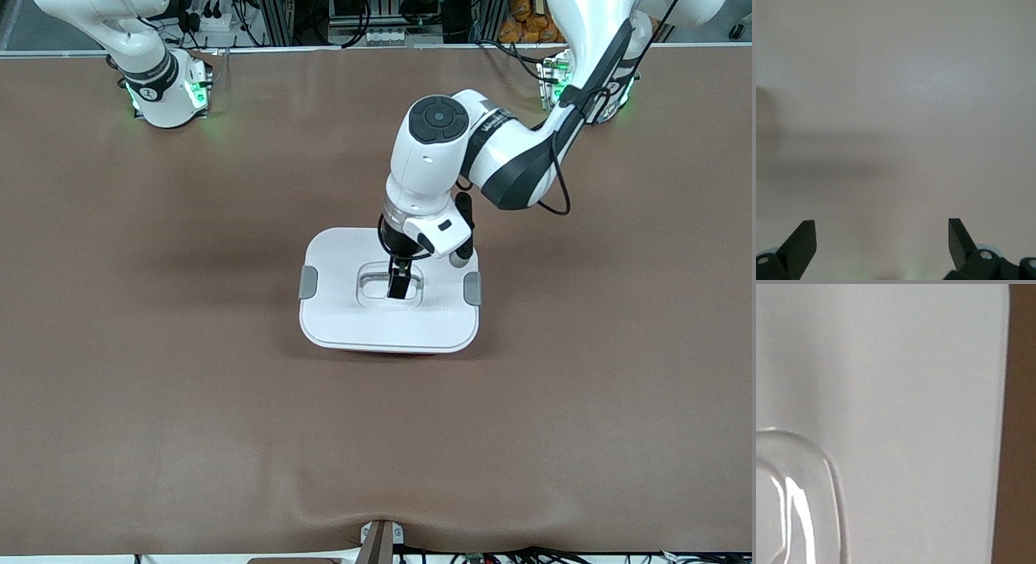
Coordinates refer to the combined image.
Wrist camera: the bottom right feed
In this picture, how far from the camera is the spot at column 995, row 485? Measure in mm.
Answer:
~235 mm
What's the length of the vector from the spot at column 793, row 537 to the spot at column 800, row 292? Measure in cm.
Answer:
~9.4 cm
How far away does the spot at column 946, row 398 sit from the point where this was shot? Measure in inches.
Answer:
~8.5 in
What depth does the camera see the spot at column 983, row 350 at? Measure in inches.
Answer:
~8.6 in
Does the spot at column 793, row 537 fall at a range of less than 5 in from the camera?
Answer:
No
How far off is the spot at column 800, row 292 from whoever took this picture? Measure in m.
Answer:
~0.187 m
